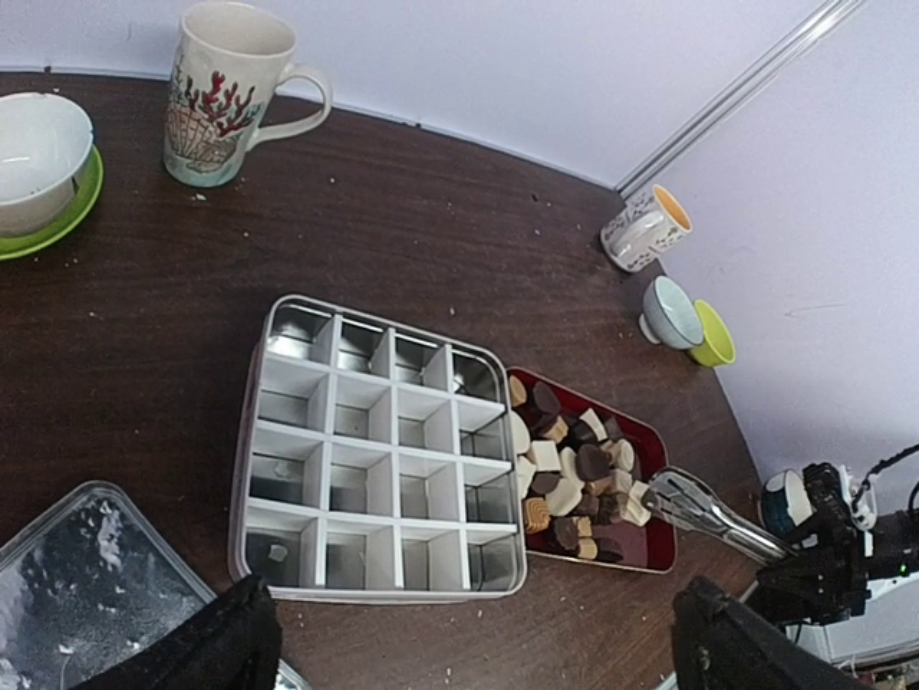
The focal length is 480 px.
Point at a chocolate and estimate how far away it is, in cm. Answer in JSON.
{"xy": [592, 463], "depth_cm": 41.9}
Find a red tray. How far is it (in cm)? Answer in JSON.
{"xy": [649, 546], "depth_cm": 45.6}
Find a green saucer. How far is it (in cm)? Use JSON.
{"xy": [88, 197], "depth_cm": 26.8}
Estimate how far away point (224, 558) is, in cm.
24.7
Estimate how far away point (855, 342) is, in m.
0.604
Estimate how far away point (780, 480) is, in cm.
60.3
